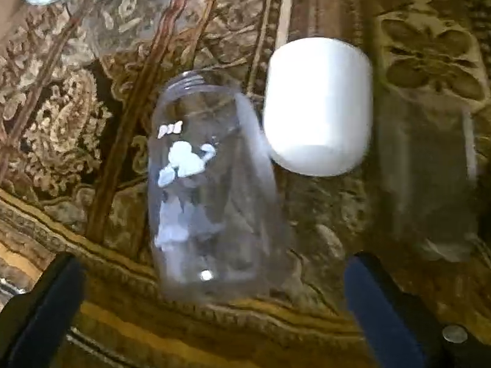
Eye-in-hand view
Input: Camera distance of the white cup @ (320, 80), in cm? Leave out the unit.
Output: 20.1
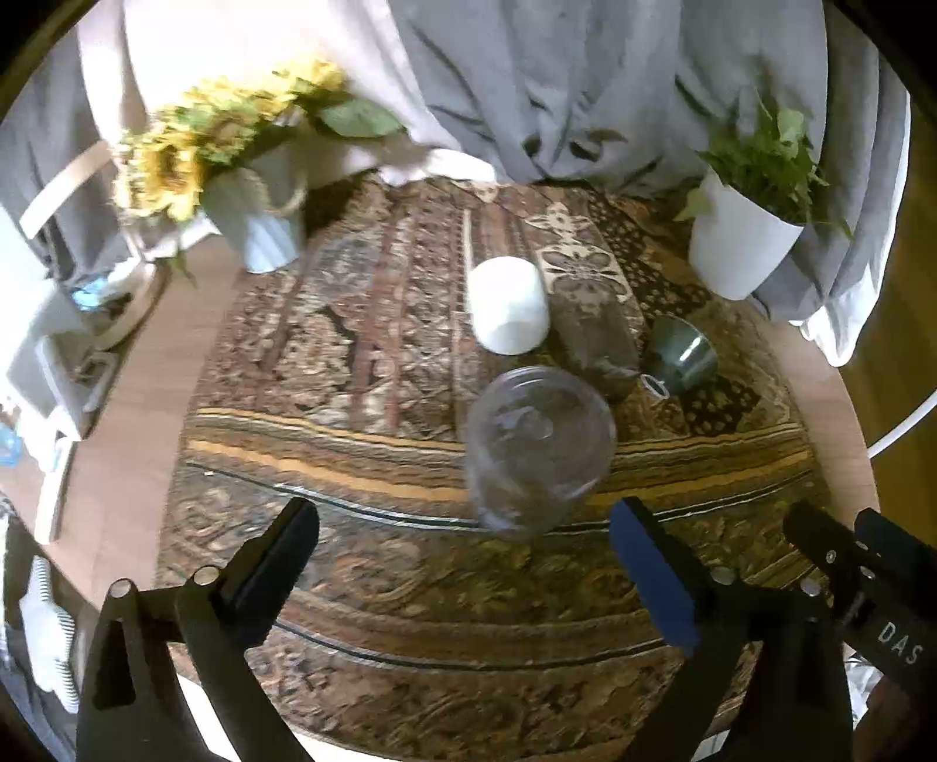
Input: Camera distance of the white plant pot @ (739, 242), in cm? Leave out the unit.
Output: 29.8
